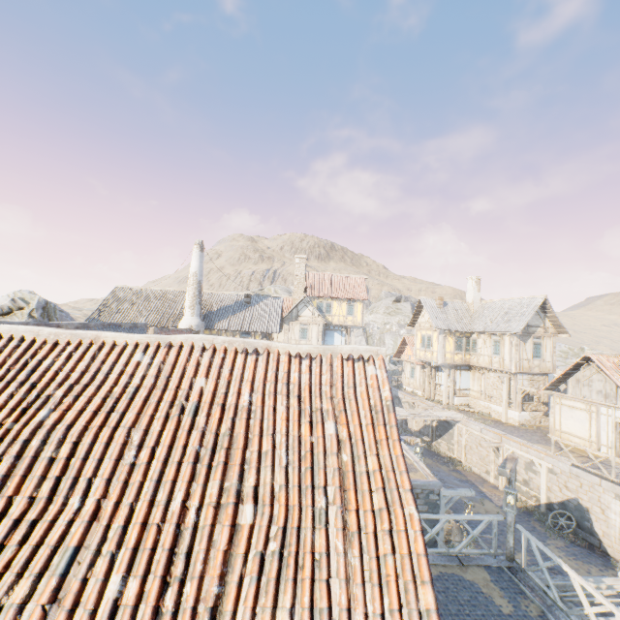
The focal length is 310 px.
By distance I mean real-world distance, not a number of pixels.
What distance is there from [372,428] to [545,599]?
7.93m

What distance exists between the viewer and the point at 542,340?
24406 millimetres

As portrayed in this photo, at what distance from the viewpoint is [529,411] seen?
24.0 meters

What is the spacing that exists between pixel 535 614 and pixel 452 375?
22.4 m

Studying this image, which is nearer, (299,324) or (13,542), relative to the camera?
(13,542)

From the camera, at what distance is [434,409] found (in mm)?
27422

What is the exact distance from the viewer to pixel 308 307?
34062mm

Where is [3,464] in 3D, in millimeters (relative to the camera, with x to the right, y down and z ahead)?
(-3748, 1889, 3789)

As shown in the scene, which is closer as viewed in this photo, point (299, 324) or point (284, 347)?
point (284, 347)

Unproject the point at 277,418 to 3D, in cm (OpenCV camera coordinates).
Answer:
(-48, 160, 455)

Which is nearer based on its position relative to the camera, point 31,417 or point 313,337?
point 31,417

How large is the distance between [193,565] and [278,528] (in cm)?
92

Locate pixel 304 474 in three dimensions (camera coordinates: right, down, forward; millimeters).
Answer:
(-69, 2121, 4004)

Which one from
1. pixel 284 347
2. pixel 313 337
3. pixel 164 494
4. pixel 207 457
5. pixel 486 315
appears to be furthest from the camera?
pixel 313 337

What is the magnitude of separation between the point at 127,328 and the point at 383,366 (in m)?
9.99

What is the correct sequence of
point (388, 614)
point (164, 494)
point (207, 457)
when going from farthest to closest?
point (207, 457) > point (164, 494) > point (388, 614)

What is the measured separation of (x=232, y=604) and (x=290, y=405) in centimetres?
227

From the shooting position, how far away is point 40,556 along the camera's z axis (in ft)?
10.4

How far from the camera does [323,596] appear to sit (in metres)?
3.11

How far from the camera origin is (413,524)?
367 centimetres

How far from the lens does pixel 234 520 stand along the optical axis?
3.55 metres

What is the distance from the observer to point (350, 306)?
34.5 metres

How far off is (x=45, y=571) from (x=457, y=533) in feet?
54.1
